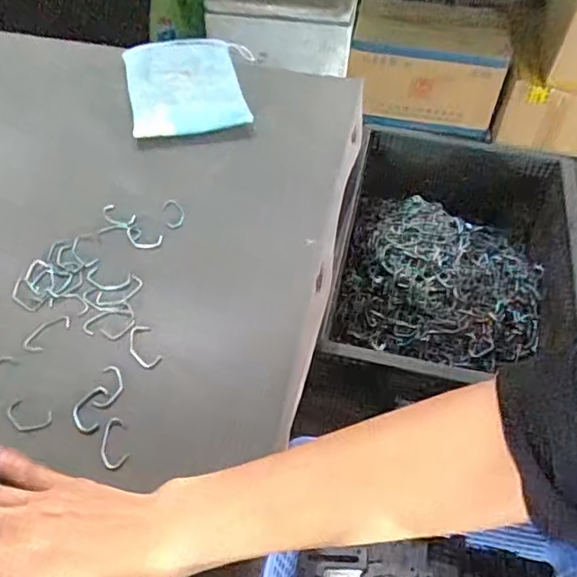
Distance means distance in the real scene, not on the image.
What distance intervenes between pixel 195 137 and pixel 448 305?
0.313 m

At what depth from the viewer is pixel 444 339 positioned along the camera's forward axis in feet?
1.957

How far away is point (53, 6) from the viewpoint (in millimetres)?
2161

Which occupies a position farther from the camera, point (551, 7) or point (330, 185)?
point (551, 7)

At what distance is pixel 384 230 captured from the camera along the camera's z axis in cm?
64.5

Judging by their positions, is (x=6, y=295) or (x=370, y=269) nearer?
(x=6, y=295)

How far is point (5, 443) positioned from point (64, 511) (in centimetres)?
9.4

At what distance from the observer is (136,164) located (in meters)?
0.563

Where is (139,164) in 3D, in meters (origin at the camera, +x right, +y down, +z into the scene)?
(-0.146, -0.122, 0.564)

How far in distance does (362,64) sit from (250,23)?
332 mm

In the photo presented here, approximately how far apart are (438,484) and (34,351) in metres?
0.297

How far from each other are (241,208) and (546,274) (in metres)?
0.359

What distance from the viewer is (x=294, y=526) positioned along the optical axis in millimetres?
299

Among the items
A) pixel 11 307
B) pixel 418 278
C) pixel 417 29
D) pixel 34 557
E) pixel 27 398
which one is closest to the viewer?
pixel 34 557

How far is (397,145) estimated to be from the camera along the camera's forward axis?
2.315 ft

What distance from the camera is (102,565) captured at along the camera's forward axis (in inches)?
11.29

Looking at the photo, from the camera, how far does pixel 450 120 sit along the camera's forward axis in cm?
174.6

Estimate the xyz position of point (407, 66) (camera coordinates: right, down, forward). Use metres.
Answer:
(0.336, -0.630, 1.634)

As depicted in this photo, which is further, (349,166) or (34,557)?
(349,166)

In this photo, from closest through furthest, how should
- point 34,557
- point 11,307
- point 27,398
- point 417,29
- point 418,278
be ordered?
point 34,557 < point 27,398 < point 11,307 < point 418,278 < point 417,29

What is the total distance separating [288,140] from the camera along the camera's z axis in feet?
2.001

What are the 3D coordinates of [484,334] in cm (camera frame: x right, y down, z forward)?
(20.4, 4.8, 60.2)

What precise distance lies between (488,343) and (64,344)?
0.412 meters
